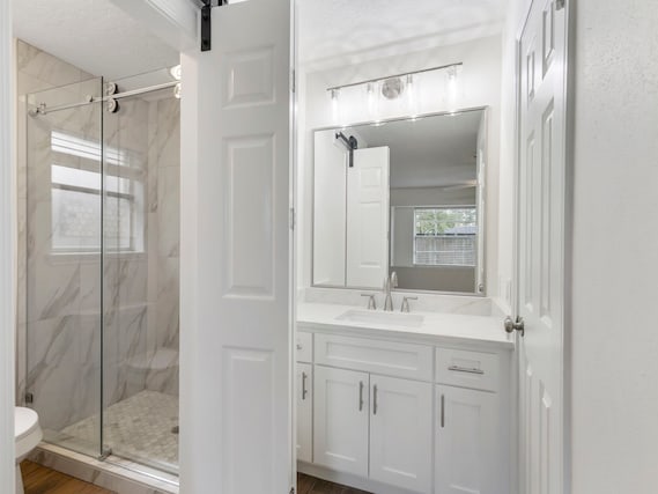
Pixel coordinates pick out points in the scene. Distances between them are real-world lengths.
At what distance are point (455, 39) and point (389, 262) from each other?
1.43 metres

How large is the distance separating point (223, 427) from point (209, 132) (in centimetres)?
123

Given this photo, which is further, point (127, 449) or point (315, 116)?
point (315, 116)

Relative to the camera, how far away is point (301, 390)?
1.98 meters

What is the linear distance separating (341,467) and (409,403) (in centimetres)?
54

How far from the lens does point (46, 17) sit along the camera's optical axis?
1.90 metres

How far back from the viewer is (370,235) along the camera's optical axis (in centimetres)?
245

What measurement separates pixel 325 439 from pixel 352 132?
194 cm

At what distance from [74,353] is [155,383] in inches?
23.4

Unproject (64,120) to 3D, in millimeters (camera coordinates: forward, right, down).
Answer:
(2303, -1785, -849)

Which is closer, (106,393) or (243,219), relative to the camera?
(243,219)

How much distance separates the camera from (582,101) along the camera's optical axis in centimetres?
81

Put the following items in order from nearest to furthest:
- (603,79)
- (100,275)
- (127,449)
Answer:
(603,79) → (127,449) → (100,275)

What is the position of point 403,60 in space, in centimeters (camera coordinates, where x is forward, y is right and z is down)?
(233, 48, -122)

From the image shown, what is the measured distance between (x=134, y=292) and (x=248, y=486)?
6.07ft

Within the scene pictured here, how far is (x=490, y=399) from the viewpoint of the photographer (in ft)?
5.41

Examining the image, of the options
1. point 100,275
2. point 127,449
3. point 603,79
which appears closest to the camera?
point 603,79

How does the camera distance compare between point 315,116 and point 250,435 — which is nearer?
point 250,435

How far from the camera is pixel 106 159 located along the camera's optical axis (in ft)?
8.12

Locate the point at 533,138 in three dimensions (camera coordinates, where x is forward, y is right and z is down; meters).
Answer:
(1.30, 0.73, -0.39)

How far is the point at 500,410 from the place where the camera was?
1634 millimetres

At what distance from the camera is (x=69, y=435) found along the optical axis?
2186 millimetres

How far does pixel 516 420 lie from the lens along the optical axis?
1580 mm
